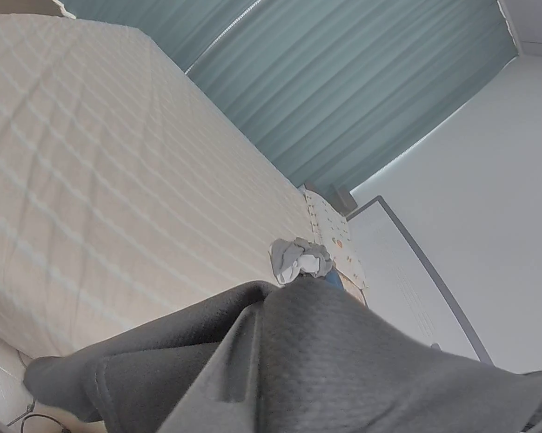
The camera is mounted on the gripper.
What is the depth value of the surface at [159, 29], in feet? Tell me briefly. From the lens, the surface at [159, 29] is about 4.4 ft away.
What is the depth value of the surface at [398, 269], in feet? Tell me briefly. From the lens, the surface at [398, 269] is about 4.3 ft away.
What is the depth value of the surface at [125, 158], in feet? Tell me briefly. From the lens, the surface at [125, 158] is about 1.8 ft away.
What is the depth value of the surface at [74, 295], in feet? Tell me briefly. From the lens, the surface at [74, 295] is about 1.0 ft away.
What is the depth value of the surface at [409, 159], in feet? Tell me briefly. From the lens, the surface at [409, 159] is about 6.0 ft away.
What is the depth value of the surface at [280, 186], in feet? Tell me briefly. From the lens, the surface at [280, 186] is about 4.8 ft away.
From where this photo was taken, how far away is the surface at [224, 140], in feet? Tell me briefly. The z-distance from the camera to the surface at [224, 140] is 3.9 ft.
